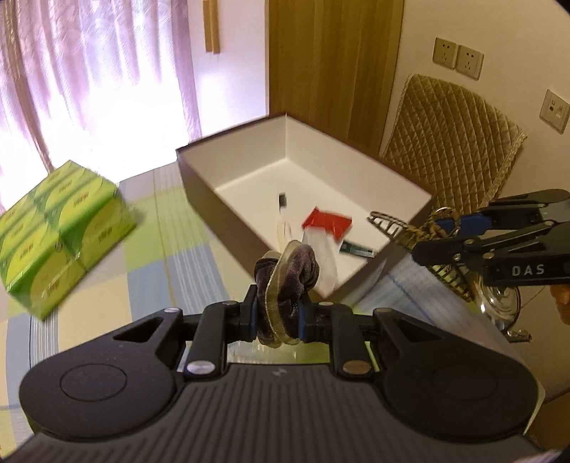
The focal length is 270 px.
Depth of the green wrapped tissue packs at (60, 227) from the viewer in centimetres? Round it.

29

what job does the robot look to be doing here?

probably packing items into a box

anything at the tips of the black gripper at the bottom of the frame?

a crumpled brown, shiny-looking item

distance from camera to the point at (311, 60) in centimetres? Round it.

58

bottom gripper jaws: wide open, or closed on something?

closed on something

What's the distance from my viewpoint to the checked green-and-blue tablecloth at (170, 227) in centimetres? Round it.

43

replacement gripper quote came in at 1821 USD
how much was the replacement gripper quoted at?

1821 USD

